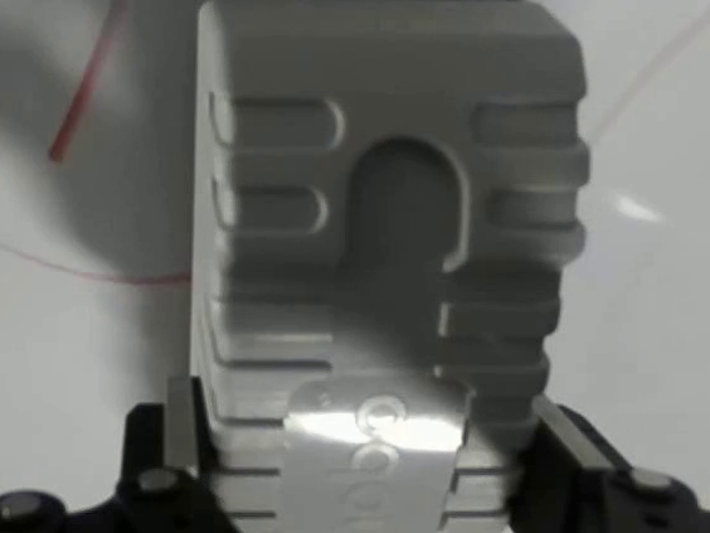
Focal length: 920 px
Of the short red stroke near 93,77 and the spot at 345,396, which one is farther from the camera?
short red stroke near 93,77
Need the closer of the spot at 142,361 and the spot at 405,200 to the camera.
spot at 405,200
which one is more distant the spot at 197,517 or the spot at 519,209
spot at 519,209
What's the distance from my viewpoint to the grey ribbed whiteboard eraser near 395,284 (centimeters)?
14.2
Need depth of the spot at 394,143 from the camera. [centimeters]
13.7
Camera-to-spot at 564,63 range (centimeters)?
13.9
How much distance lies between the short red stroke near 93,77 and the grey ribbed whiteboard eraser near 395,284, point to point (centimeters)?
8.2
